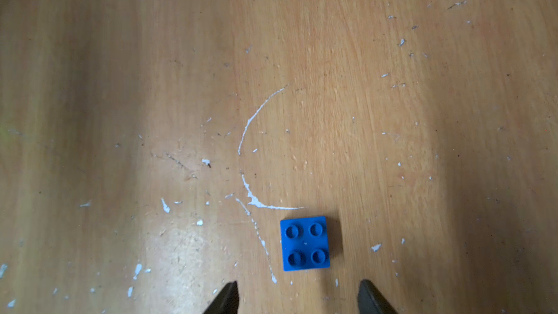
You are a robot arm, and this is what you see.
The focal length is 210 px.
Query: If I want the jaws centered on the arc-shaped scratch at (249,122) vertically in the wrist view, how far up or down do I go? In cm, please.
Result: 4.7 cm up
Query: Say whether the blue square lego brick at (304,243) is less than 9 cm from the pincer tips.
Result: yes
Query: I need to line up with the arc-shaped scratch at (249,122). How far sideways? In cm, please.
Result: 3.7 cm left
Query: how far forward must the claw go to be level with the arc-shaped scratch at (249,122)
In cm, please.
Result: 10.9 cm
